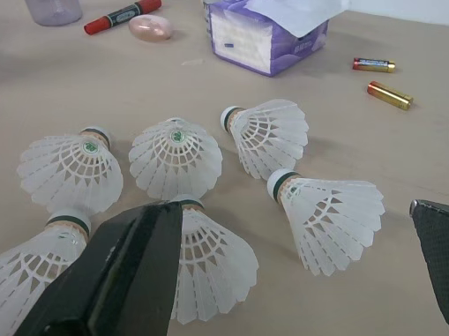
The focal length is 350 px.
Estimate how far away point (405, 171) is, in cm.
27.1
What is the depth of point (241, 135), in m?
0.273
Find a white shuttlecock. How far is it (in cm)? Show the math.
Location: (333, 215)
Edge pixels: (313, 273), (328, 181)
Apparent span = √((328 − 313)² + (273 − 181)²) = 93 px
Real span ≈ 5.6 cm
Distance = focal length × real span ÷ apparent span = 350 × 5.6 ÷ 93 = 21.1 cm
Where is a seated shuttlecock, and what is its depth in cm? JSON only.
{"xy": [69, 171], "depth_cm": 23.2}
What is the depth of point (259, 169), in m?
0.262
